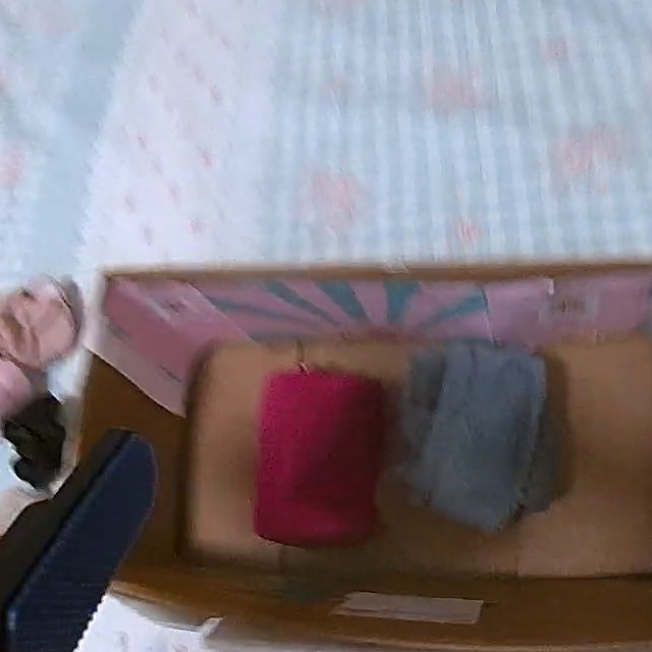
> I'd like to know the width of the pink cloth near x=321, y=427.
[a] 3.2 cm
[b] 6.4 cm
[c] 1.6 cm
[b]
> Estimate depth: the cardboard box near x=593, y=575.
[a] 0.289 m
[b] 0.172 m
[a]
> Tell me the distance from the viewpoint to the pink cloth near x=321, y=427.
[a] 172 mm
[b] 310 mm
[b]
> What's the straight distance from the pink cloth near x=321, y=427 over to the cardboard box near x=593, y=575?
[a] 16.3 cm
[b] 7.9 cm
[a]
